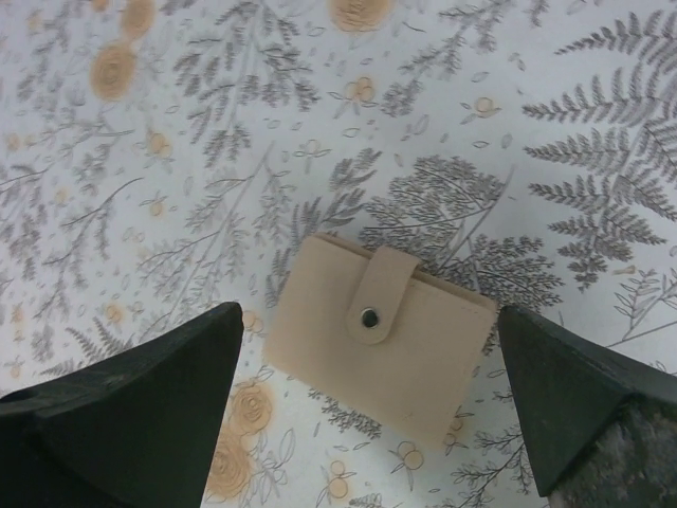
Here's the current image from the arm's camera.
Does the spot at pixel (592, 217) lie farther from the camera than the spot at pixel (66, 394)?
yes

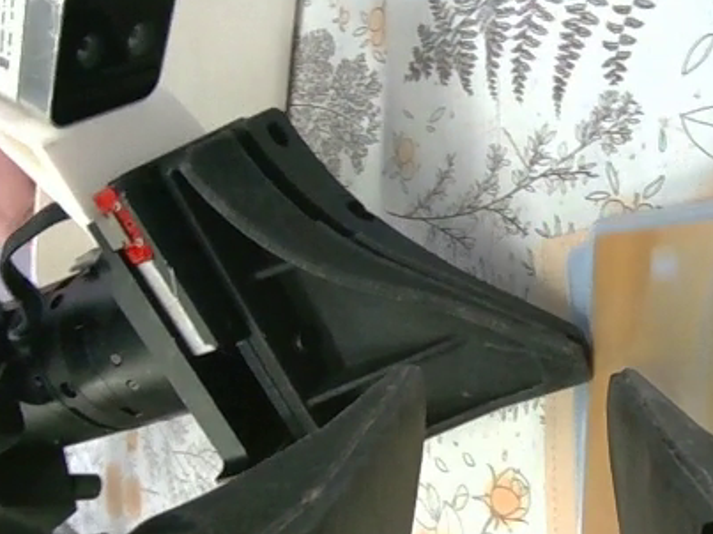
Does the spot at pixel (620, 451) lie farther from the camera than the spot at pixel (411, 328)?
no

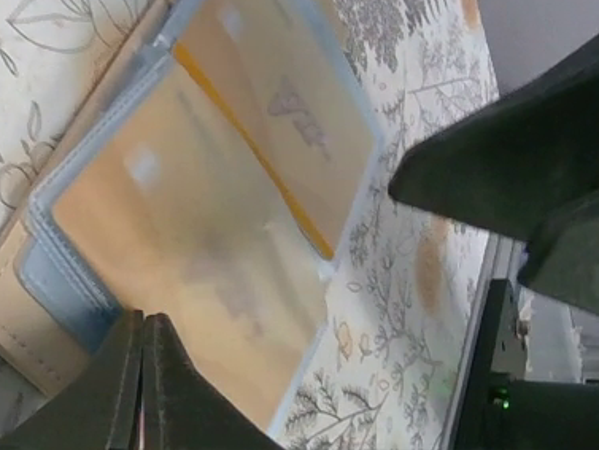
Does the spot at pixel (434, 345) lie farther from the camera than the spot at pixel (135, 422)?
yes

